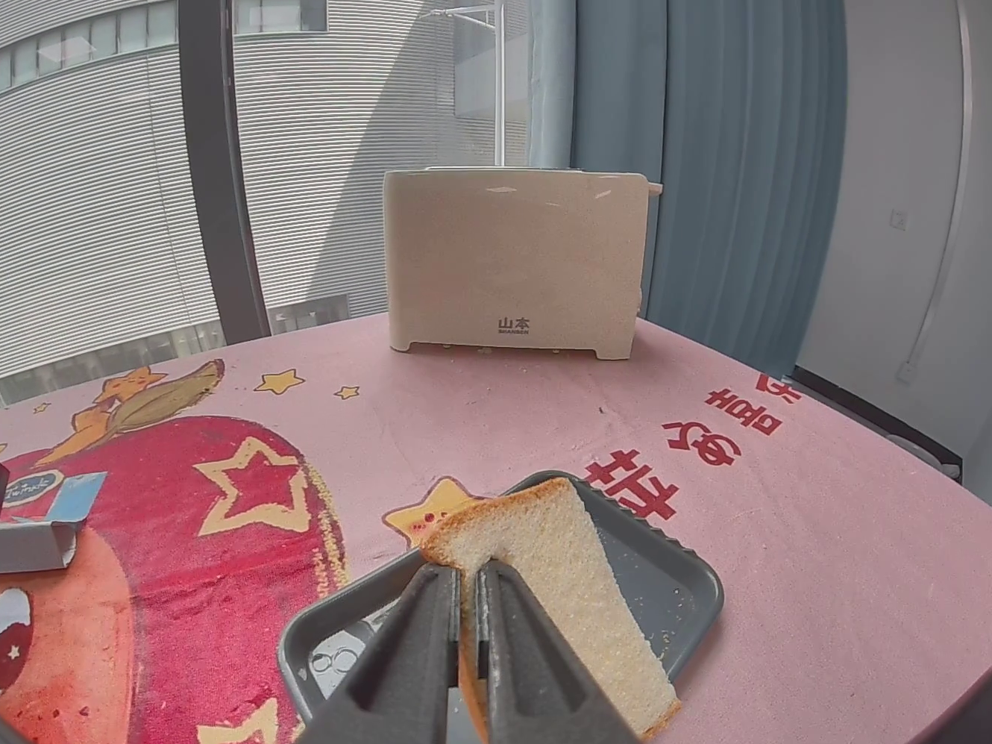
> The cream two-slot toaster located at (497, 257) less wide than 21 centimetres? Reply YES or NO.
YES
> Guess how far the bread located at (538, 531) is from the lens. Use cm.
8.7
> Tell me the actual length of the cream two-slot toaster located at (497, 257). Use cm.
21.8
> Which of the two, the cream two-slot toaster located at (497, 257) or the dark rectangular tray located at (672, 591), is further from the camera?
cream two-slot toaster
